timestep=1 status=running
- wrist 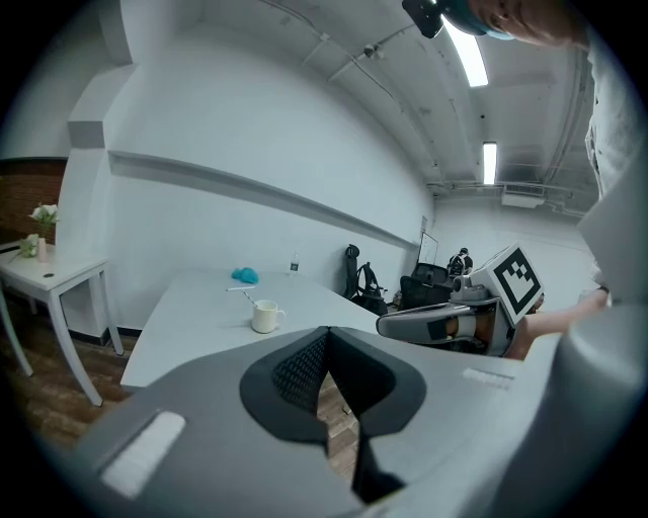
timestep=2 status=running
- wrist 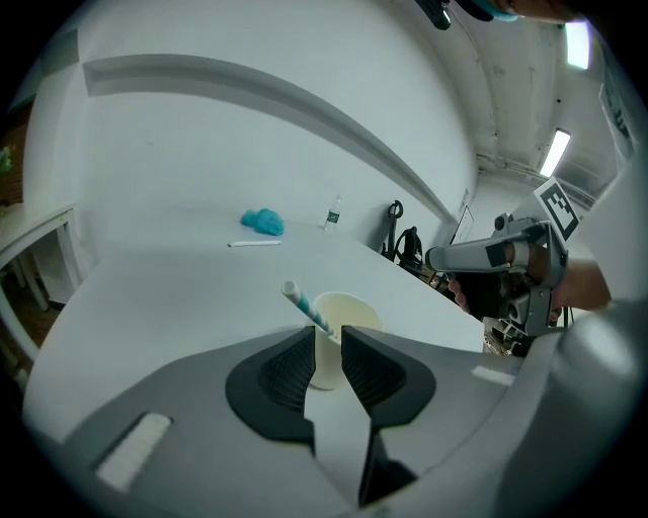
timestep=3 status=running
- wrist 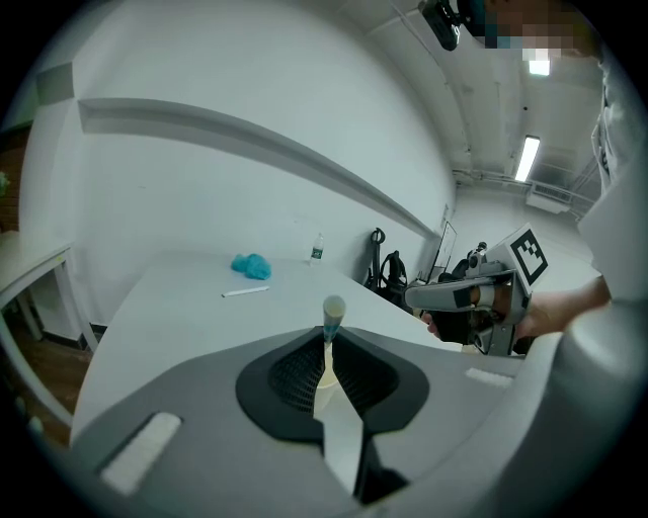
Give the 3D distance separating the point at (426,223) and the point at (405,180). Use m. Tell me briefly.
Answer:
About 1.06m, straight-line.
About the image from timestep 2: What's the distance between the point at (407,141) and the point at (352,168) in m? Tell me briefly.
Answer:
About 0.59m apart.
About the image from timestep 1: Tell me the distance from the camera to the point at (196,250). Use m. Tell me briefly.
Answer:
Depth: 0.98m.
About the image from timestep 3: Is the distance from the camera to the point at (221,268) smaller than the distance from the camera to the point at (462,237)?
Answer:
Yes.
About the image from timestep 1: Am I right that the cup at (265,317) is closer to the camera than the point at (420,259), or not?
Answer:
Yes.
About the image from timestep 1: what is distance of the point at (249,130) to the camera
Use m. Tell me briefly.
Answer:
Estimated at 0.92m.
